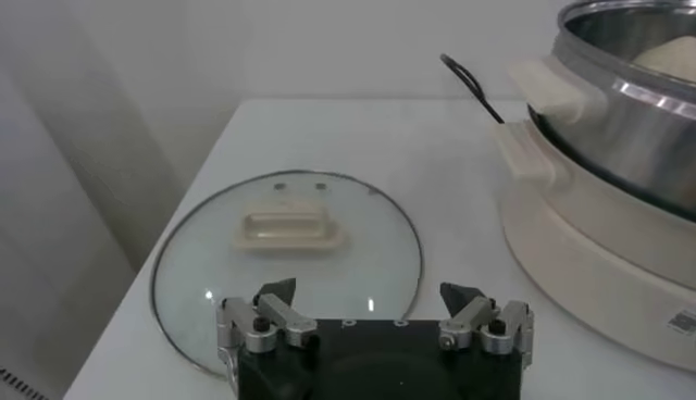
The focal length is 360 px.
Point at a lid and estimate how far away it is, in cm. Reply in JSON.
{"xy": [306, 225], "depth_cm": 35.5}
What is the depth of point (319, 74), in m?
0.630
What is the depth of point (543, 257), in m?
0.330
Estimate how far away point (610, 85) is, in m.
0.230
